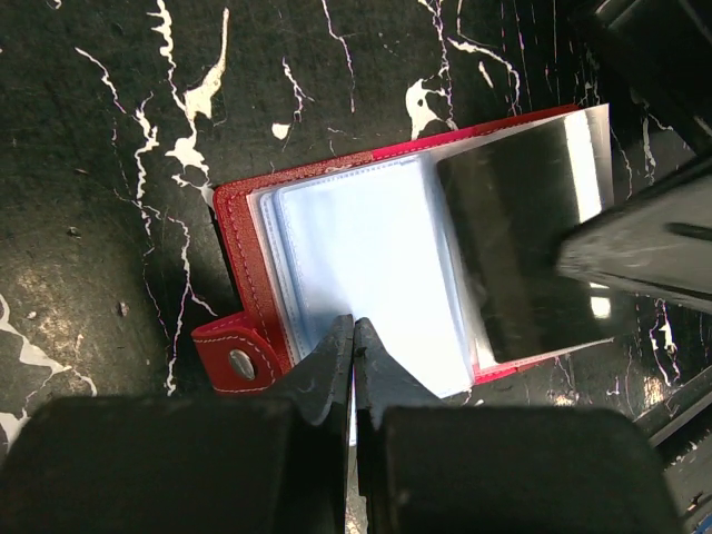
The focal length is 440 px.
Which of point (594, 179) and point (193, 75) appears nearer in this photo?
point (193, 75)

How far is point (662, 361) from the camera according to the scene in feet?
0.821

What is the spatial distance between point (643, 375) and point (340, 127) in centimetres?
22.1

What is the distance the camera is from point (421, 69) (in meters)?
0.164

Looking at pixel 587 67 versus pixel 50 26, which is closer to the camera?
pixel 50 26

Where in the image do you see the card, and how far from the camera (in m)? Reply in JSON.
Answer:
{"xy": [521, 239], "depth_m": 0.160}

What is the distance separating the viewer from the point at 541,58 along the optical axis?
0.617ft

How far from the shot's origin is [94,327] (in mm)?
128

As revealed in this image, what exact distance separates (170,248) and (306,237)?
42 millimetres

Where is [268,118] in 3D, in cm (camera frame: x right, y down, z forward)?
(-2.9, -5.0, 14.3)

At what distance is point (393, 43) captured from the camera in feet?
0.519

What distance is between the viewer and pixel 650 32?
0.533 ft

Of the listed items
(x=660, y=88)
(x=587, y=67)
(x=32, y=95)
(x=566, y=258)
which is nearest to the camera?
(x=32, y=95)

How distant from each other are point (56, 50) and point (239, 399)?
13.1cm

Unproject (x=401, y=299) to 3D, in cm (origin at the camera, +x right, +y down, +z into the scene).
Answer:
(1.6, 1.1, 16.0)

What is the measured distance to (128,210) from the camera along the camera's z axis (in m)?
0.129

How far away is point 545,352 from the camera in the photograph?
0.171 m

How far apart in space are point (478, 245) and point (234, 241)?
3.51 inches

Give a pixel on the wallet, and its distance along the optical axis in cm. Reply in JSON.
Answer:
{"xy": [239, 267], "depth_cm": 13.8}
